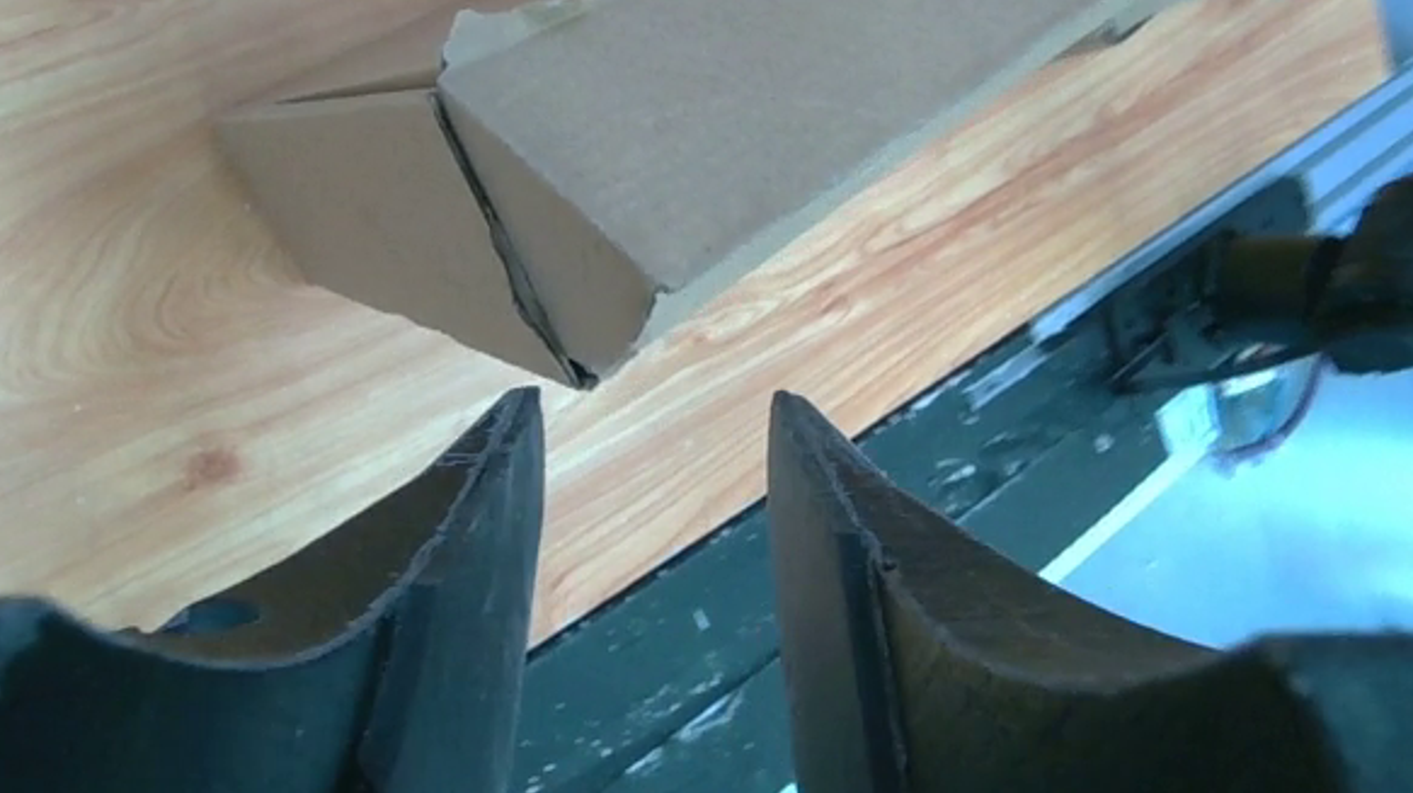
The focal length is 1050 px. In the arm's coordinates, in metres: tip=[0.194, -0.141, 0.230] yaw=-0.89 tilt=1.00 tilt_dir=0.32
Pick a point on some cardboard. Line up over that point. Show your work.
Cardboard: at (534, 190)
Spot straight below the gripper: (317, 341)
Gap right in the image: about -0.006 m (as if seen from straight overhead; perspective puts the point's pixel right of the landing spot)
Gap up in the image: about 0.033 m
Image right, in the arm's axes = (cos(yaw), sin(yaw)) = (cos(-0.89), sin(-0.89)) = (0.629, -0.777)
Image up, in the arm's axes = (-sin(yaw), cos(yaw)) = (0.777, 0.629)
Move = gap right * image right + gap up * image up = -0.006 * (0.629, -0.777) + 0.033 * (0.777, 0.629) = (0.022, 0.025) m
New position = tip + move = (0.194, -0.141) + (0.022, 0.025) = (0.216, -0.116) m
Length of the move = sqrt(0.022^2 + 0.025^2) = 0.033 m
Lined up before the move (within 0.02 m)? 0.033 >= 0.02, so no
